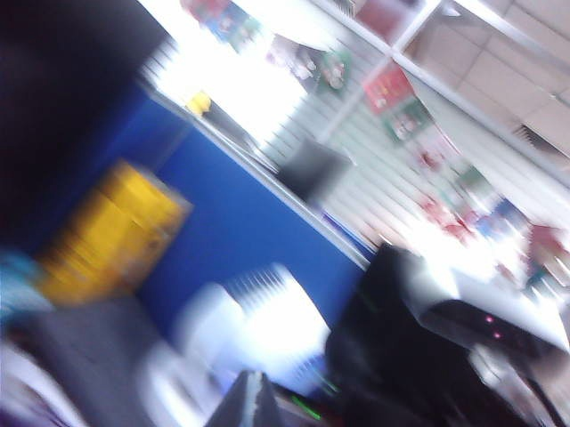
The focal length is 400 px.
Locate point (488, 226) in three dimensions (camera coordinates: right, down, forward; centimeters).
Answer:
(91.3, 5.5, 189.3)

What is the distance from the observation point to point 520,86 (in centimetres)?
262.0

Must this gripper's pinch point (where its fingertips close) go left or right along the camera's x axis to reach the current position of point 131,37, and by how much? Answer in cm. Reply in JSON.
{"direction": "left", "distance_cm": 16.0}

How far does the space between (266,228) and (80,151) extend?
0.41 m

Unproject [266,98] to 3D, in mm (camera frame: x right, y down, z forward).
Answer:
(-143, -642, 2225)

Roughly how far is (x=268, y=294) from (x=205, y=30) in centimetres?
212.6

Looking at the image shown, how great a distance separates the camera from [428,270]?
188mm

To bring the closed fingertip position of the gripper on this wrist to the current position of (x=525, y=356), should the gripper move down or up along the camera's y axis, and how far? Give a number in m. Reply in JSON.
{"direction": "down", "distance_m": 0.024}

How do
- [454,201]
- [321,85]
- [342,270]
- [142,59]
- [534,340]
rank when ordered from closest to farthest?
[534,340] < [142,59] < [342,270] < [454,201] < [321,85]

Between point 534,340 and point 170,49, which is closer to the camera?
point 534,340

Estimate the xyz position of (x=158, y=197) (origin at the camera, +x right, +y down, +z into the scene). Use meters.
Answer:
(-0.239, -0.030, 0.724)

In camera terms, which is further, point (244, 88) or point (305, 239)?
point (244, 88)

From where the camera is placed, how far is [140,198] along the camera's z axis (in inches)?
28.58

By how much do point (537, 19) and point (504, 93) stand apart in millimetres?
666

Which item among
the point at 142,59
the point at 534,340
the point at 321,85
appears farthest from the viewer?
the point at 321,85

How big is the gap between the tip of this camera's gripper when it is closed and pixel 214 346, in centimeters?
55.6

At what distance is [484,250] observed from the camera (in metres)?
1.89

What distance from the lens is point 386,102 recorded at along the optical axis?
2072 mm

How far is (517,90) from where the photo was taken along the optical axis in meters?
2.66

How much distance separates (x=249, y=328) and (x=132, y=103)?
13.97 inches

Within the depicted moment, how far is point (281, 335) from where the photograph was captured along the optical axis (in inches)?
23.93

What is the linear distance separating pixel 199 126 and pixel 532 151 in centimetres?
165.7

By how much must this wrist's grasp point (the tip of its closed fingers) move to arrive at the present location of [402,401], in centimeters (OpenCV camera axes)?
(6.2, 5.2, 9.9)

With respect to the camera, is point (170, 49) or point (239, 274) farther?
point (239, 274)

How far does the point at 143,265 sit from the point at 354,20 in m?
1.87

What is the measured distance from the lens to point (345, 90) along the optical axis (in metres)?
2.13

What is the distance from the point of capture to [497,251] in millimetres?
1879
